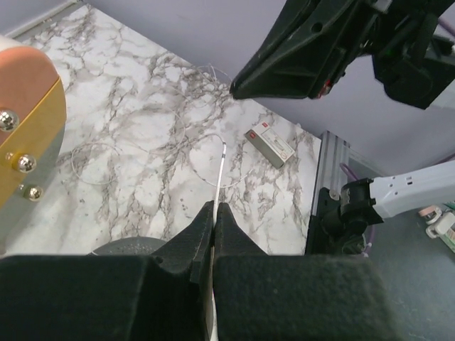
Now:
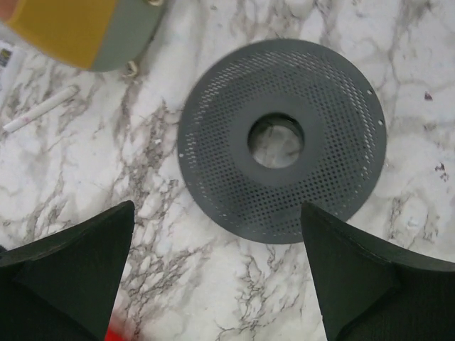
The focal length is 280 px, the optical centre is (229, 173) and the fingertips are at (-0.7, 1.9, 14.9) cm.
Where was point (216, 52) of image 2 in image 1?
[81, 236]
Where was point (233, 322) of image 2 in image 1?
out of view
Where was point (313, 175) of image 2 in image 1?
out of view
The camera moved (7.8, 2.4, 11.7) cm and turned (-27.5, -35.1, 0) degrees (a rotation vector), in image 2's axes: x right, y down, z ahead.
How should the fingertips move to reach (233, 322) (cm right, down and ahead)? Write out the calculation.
Match in image 1: out of view, so can't triangulate
Estimated depth: about 33.4 cm
Right of the camera = (x - centre x) * depth / focal length = (233 - 229) * 33.4 / 280 = 0.5 cm
Down from the camera = (y - centre y) * depth / focal length = (322 - 173) * 33.4 / 280 = 17.8 cm
From the fingertips = (right, down, depth) - fingertips = (0.5, 17.8, 33.4) - (-0.7, 1.9, 14.9) = (1.2, 15.9, 18.5) cm
Between the fingers? no
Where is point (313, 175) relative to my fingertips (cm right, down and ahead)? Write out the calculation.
Match in image 1: out of view, so can't triangulate
Estimated depth: about 26.0 cm
Right of the camera = (x - centre x) * depth / focal length = (313 - 229) * 26.0 / 280 = 7.8 cm
Down from the camera = (y - centre y) * depth / focal length = (175 - 173) * 26.0 / 280 = 0.2 cm
From the fingertips = (right, down, depth) - fingertips = (7.8, 0.2, 26.0) - (-0.7, 1.9, 14.9) = (8.5, -1.7, 11.1) cm
Between the fingers? no
